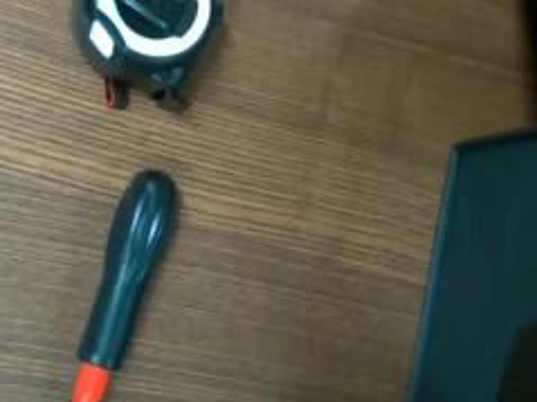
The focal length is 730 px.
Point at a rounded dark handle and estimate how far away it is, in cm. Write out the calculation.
Pixel: (144, 221)
Opposite edges: (89, 363), (162, 174)
Size in the image = √((162 − 89)² + (363 − 174)²) = 203 px
True size ≈ 7.5 cm
Depth = focal length × true size / size in the image = 730 × 7.5 / 203 = 27.0 cm
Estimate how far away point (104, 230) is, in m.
0.293
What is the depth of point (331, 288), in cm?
31.1
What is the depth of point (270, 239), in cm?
30.9
